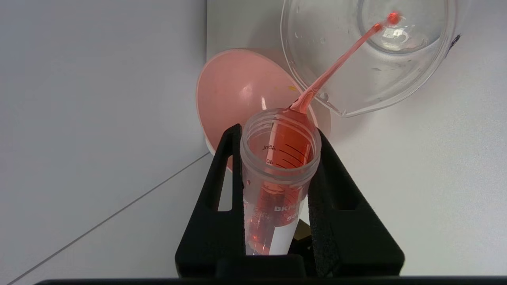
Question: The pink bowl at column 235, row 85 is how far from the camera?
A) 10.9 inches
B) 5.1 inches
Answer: A

